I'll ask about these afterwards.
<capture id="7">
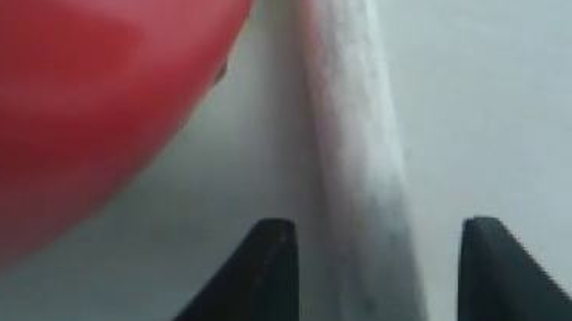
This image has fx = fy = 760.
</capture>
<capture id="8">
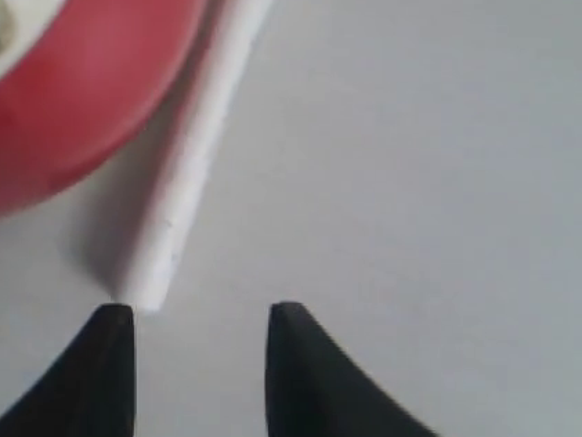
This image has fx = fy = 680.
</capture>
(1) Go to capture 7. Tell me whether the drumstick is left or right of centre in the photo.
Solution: Right
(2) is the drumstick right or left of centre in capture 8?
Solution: Left
